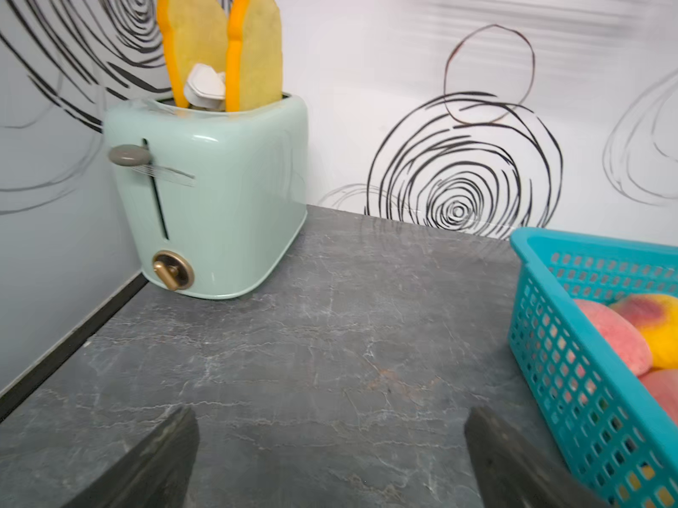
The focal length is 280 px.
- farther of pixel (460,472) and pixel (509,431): Pixel (460,472)
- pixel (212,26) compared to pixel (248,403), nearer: Pixel (248,403)
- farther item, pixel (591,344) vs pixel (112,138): Pixel (112,138)
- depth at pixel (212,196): 8.2in
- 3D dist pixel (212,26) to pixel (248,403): 12.4in
